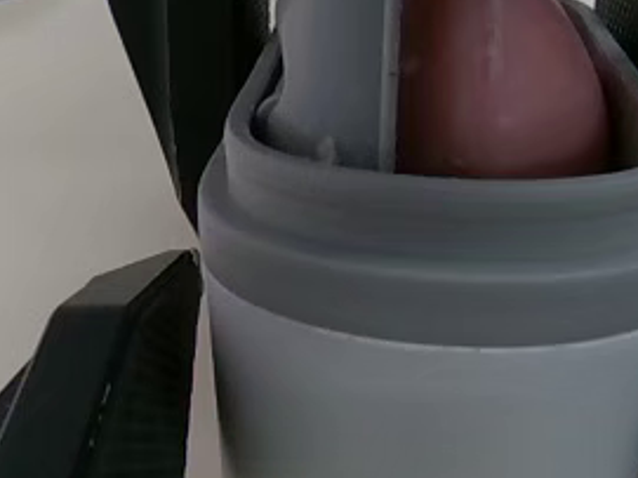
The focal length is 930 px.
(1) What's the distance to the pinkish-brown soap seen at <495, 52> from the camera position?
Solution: 3.1 in.
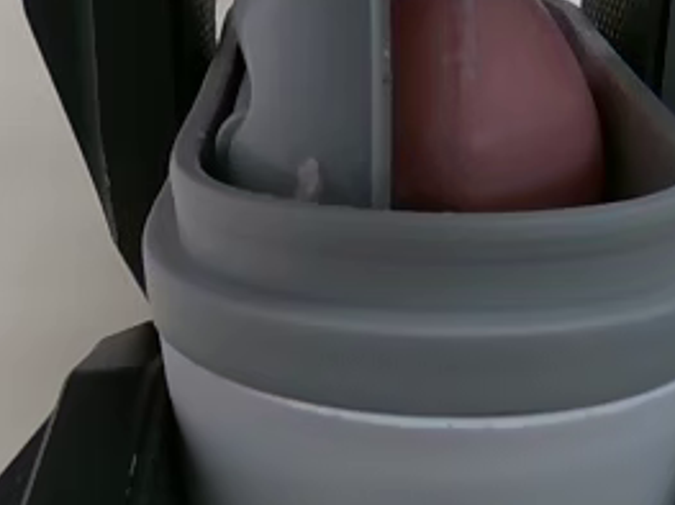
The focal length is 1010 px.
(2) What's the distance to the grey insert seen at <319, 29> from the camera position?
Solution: 2.8 in.
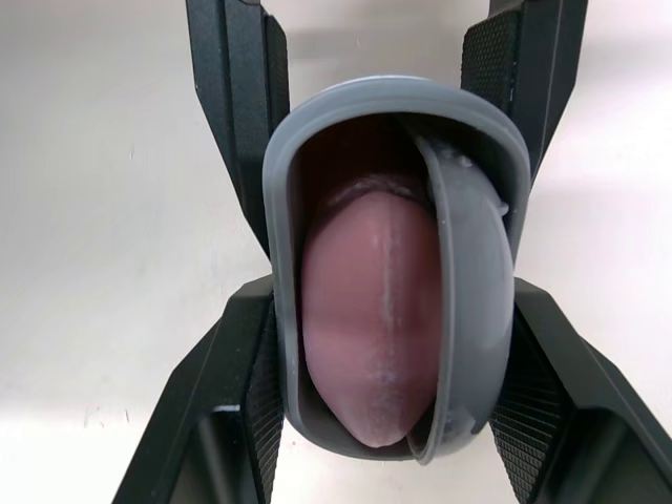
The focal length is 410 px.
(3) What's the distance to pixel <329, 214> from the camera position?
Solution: 2.5 in.
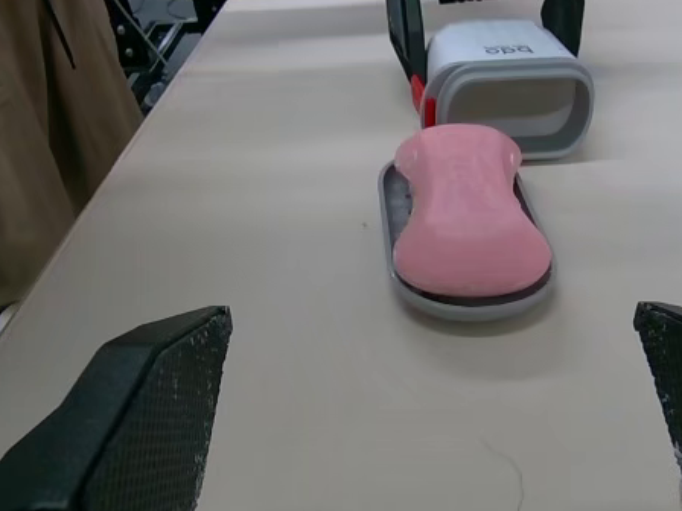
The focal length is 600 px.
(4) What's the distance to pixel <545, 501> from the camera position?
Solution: 5.0 in.
